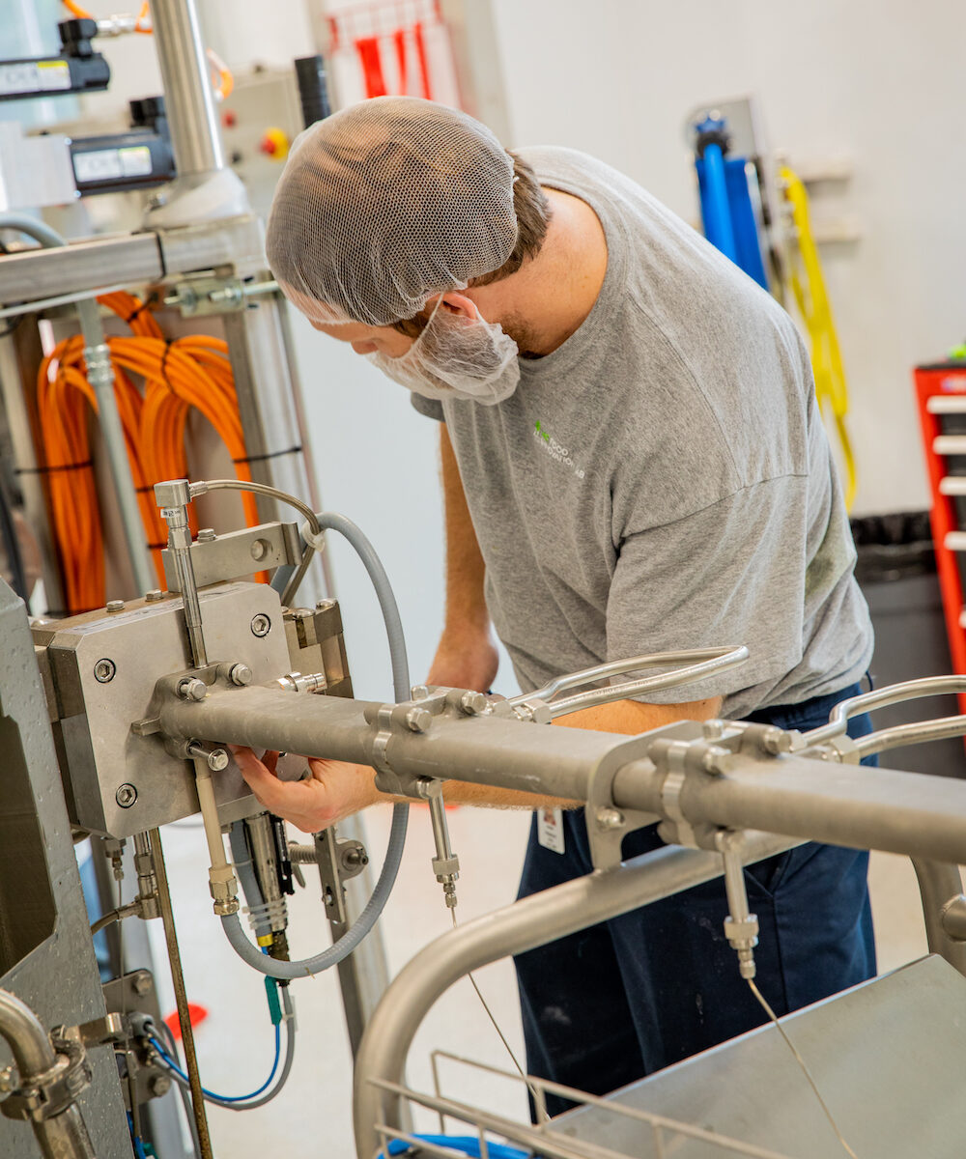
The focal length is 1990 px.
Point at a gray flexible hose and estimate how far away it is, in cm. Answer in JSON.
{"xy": [399, 811], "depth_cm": 157.3}
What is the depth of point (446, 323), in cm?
167.3
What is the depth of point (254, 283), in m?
2.204
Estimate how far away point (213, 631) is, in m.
1.471
